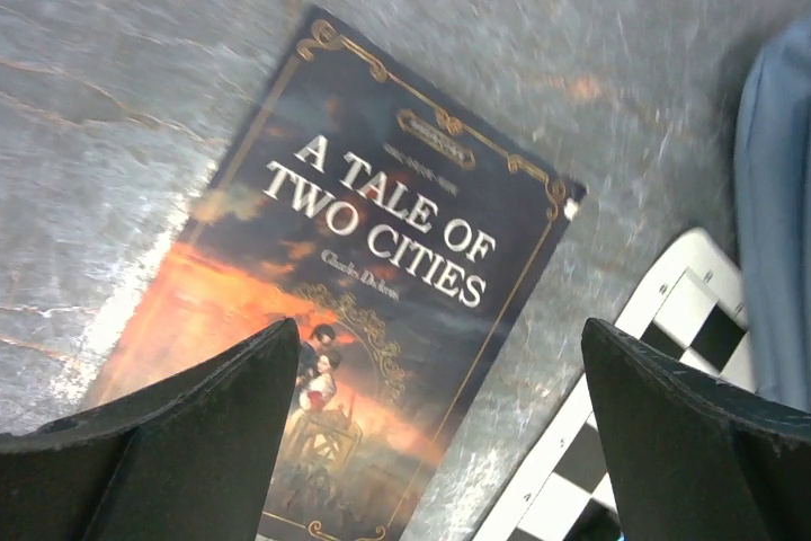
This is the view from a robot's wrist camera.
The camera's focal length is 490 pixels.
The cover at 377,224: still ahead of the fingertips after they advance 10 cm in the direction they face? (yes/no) No.
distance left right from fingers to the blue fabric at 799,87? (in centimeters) 20.5 cm to the right.
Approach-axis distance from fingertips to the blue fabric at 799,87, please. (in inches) 6.9 in.
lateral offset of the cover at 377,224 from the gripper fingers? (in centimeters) 2.7 cm to the left.
